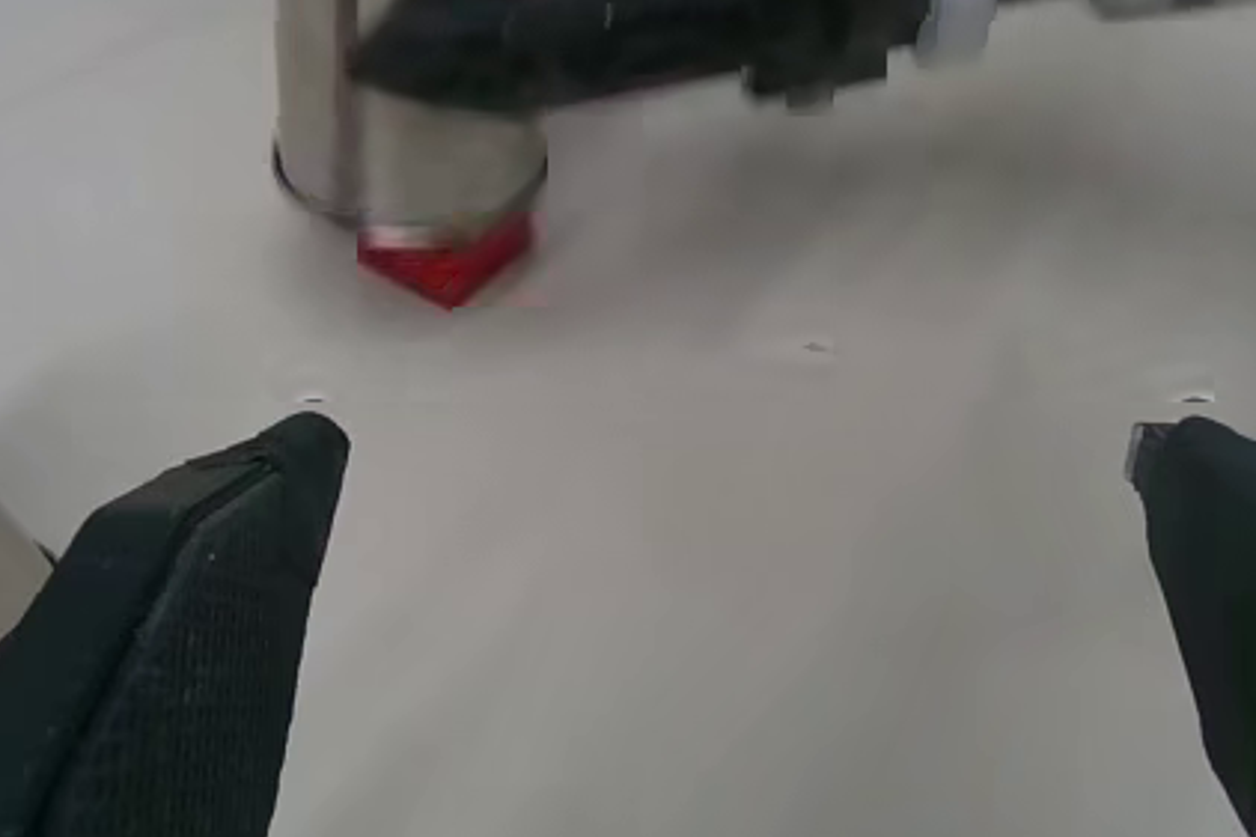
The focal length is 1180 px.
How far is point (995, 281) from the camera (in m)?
0.281
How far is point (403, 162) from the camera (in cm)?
25.2
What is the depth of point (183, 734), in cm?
6.9
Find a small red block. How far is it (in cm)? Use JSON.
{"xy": [436, 263], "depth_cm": 27.1}
